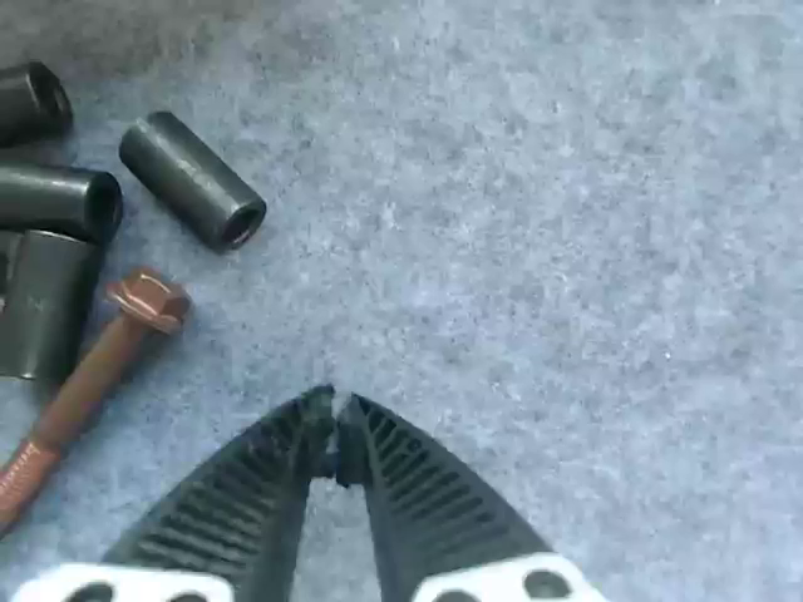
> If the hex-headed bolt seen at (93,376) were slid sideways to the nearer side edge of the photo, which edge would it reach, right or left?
left
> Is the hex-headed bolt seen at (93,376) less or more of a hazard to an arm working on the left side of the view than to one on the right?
more
